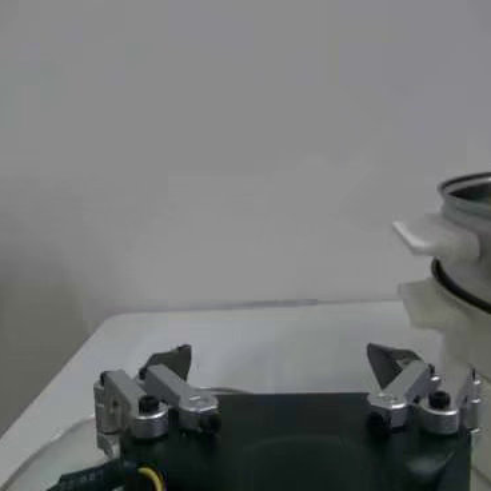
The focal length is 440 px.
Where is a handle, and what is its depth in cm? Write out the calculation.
Pixel: (432, 235)
Edge pixels: (400, 237), (476, 237)
Size in the image = 476 - 400 = 76 px
Real size: about 5.2 cm
Depth = focal length * real size / size in the image = 440 * 5.2 / 76 = 30.1 cm
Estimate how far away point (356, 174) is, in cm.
65.5
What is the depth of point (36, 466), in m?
0.396
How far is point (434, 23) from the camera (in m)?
0.593
